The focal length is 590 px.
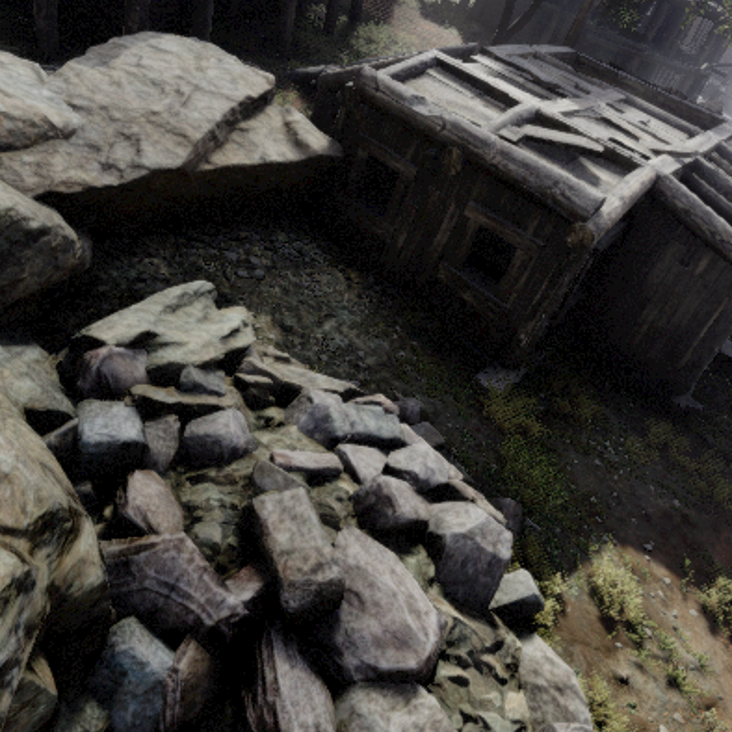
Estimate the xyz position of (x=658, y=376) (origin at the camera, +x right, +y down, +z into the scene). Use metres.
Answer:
(5.18, 0.15, 10.71)

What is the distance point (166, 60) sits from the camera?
374 inches

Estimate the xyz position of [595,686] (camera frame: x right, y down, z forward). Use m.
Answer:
(2.33, 3.24, 6.37)

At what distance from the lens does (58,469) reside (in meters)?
4.18

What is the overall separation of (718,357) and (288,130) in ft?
33.2

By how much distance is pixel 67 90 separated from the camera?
26.3 ft

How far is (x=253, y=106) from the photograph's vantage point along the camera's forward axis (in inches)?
380

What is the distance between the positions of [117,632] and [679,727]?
5.76m

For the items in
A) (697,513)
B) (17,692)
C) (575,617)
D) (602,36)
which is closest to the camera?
(17,692)

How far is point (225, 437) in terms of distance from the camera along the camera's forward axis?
5774mm

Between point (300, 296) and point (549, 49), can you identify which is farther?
point (549, 49)

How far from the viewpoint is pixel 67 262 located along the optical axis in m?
6.72

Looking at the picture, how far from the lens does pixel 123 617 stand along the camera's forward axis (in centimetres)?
444

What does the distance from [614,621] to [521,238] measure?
5.10m

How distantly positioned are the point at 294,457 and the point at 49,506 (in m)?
2.77

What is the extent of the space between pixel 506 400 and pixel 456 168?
3.61 m

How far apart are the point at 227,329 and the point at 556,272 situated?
15.7 feet

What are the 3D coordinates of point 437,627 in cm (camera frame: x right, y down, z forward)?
(56, 207, 494)

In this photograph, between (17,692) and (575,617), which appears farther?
(575,617)

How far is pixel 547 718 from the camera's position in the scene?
221 inches

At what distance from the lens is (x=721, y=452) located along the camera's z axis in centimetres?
1048

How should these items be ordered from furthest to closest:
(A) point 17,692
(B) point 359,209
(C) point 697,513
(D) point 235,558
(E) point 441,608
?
(B) point 359,209 → (C) point 697,513 → (E) point 441,608 → (D) point 235,558 → (A) point 17,692

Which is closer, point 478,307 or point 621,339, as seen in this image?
point 478,307
